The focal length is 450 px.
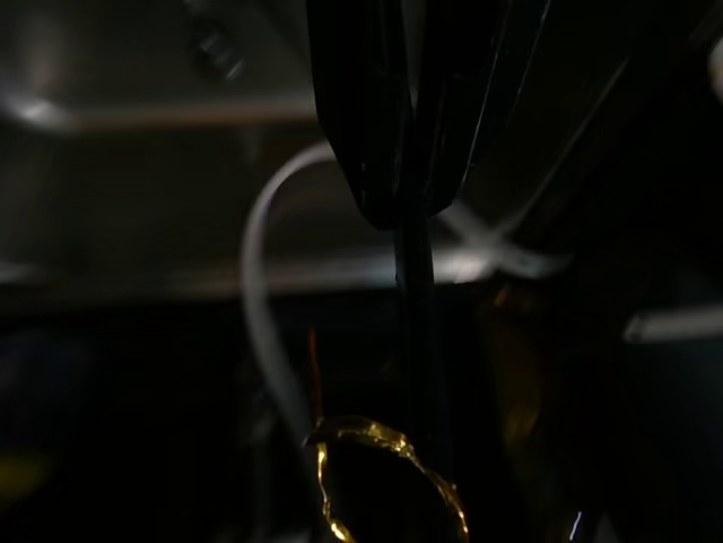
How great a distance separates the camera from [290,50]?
0.43 m

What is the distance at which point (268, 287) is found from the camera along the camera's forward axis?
42.7cm

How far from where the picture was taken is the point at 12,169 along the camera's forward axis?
1.362 ft

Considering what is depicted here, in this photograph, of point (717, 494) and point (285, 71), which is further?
point (285, 71)

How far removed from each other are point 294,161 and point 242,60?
0.358 feet

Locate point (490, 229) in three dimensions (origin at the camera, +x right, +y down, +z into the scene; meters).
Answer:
(0.124, -0.051, 0.421)

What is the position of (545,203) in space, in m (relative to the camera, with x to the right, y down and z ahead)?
(0.155, -0.067, 0.370)

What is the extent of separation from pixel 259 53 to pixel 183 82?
3.41 inches

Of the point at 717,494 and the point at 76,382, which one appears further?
the point at 76,382

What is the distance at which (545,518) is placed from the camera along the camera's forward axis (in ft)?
1.33

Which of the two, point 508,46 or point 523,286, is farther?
point 523,286

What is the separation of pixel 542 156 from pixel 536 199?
0.04 meters

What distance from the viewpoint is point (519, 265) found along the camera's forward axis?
427 millimetres

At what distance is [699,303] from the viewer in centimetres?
32.0

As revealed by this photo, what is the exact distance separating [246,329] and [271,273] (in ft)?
0.23

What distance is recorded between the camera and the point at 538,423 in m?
0.44

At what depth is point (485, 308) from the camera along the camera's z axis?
1.578 feet

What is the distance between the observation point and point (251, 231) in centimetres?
43.9

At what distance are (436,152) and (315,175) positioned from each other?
409 mm

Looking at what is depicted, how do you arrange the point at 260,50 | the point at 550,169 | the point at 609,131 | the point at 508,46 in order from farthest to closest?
the point at 260,50, the point at 550,169, the point at 609,131, the point at 508,46

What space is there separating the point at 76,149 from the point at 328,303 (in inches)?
12.16

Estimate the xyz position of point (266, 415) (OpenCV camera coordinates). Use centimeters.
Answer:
(-8.6, 12.0, 40.5)

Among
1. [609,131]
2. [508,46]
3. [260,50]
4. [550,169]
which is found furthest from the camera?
[260,50]
